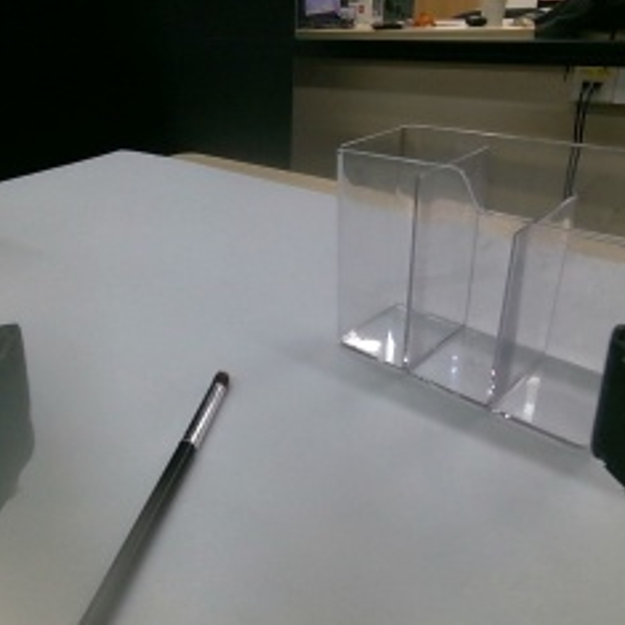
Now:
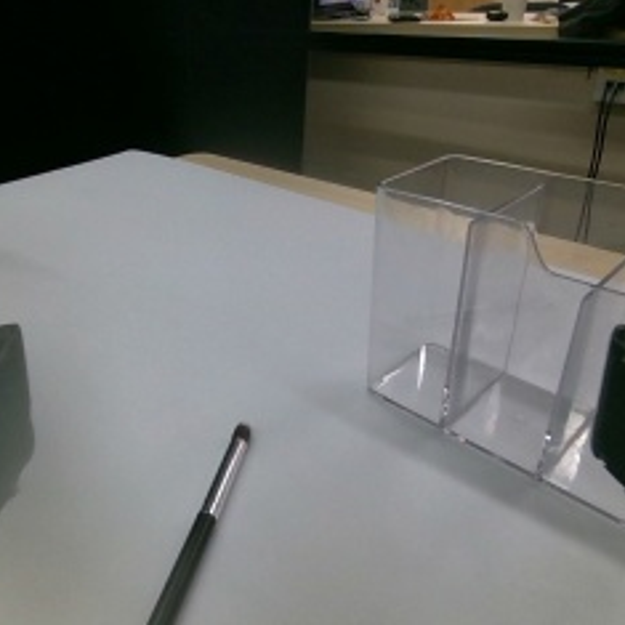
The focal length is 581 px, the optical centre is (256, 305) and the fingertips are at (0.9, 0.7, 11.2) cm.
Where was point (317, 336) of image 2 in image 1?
[294, 303]
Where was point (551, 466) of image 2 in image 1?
[499, 398]
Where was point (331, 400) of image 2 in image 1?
[304, 353]
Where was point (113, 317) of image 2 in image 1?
[103, 291]
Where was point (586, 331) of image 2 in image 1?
[521, 264]
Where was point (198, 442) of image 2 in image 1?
[180, 391]
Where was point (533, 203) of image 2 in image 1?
[481, 165]
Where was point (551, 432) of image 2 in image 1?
[496, 367]
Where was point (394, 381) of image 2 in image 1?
[362, 335]
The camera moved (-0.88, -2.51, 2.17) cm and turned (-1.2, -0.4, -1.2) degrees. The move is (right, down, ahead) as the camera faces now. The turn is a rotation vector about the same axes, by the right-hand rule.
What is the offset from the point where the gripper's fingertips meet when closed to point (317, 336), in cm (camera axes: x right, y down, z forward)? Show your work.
In image 1: (294, 303)
Lens distortion: small
Without the rotation = (294, 303) rotated by (1.2, 0.4, 1.2) degrees = (298, 292)
Disparity in y = 292 - 336 = -44 px
Pixels from centre = 292 - 305 = -13 px
Depth = (focal length * move down - pixels from centre * move ahead) / disparity = (581 * (-2.51) - (-13) * 2.17) / (-44) = (-1458.31 - (-28.21)) / (-44) = -1430.1 / (-44) = 32.5 cm
Right of the camera = (x - centre x) * depth / focal length = (317 - 256) * 32.5 / 581 = 3.4 cm
Down from the camera = (y - centre y) * depth / focal length = (336 - 305) * 32.5 / 581 = 1.7 cm
From the fingertips = (right, down, depth) - fingertips = (3.4, 1.7, 32.5) - (0.9, 0.7, 11.2) = (2.5, 1.0, 21.3) cm
If I closed now, would that point be between the fingertips? no
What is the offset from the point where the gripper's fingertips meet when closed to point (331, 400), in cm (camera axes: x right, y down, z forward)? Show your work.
In image 1: (304, 353)
Lens distortion: small
Without the rotation = (304, 353) rotated by (1.2, 0.4, 1.2) degrees = (307, 342)
Disparity in y = 342 - 400 = -58 px
Pixels from centre = 342 - 305 = 37 px
Depth = (focal length * move down - pixels from centre * move ahead) / disparity = (581 * (-2.51) - 37 * 2.17) / (-58) = (-1458.31 - 80.29) / (-58) = -1538.6 / (-58) = 26.5 cm
Right of the camera = (x - centre x) * depth / focal length = (331 - 256) * 26.5 / 581 = 3.4 cm
Down from the camera = (y - centre y) * depth / focal length = (400 - 305) * 26.5 / 581 = 4.3 cm
From the fingertips = (right, down, depth) - fingertips = (3.4, 4.3, 26.5) - (0.9, 0.7, 11.2) = (2.5, 3.6, 15.3) cm
If I closed now, would that point be between the fingertips? no
